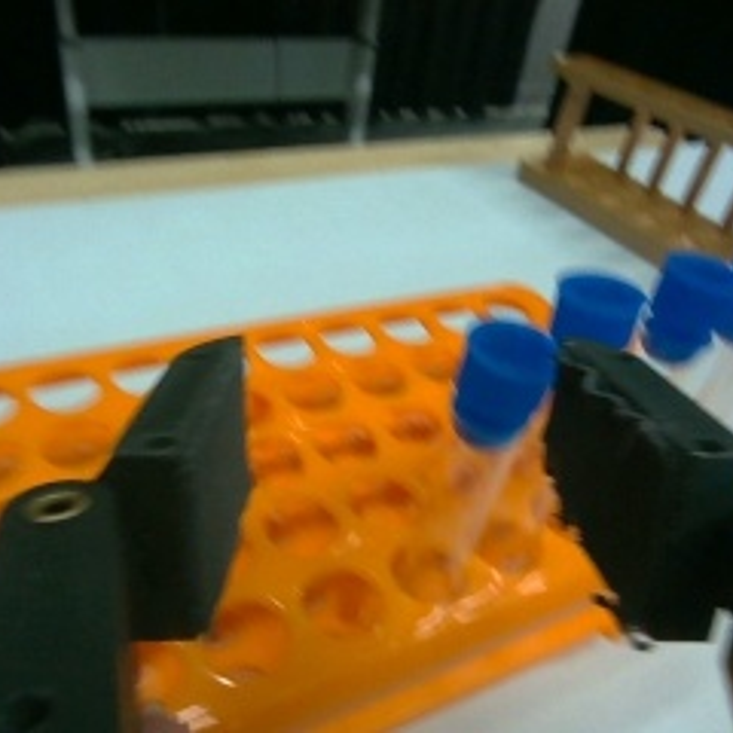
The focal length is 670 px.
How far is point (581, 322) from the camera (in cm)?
11.2
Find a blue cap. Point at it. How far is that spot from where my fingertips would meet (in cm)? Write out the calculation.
Where the fingertips would meet: pixel (395, 411), depth ≈ 11.4 cm
Blue cap: pixel (508, 368), depth ≈ 9.6 cm
Ahead = object depth - fingertip depth = 9.6 - 11.4 = -1.8 cm
Right of the fingertips ≈ 1.5 cm
Down from the fingertips ≈ -0.7 cm
Distance = √(ahead² + right² + down²) = √((-1.8)² + 1.5² + (-0.7)²) = 2.4 cm
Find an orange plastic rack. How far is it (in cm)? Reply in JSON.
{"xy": [328, 652], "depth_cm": 13.8}
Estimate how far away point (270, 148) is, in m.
2.11
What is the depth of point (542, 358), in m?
0.10
